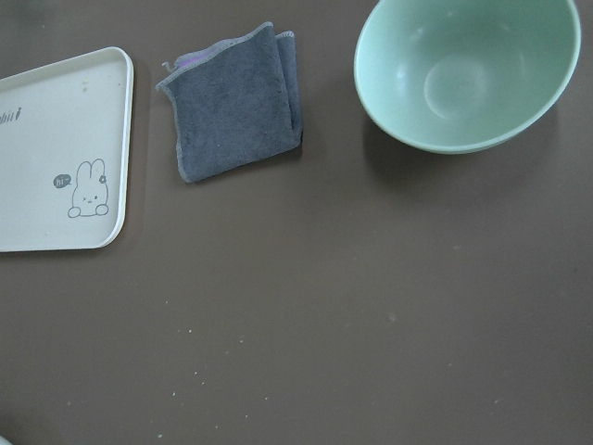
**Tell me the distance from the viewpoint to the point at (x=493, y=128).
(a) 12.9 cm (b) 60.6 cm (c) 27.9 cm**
(c) 27.9 cm

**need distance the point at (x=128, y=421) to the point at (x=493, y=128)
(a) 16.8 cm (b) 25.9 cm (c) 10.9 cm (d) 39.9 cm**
(d) 39.9 cm

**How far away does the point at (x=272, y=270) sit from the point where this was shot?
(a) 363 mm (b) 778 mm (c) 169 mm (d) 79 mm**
(a) 363 mm

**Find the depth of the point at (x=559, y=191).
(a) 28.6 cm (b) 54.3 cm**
(a) 28.6 cm

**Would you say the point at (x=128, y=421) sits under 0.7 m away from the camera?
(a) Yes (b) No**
(a) Yes

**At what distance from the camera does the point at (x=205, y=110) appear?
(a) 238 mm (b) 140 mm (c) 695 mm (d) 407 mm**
(d) 407 mm

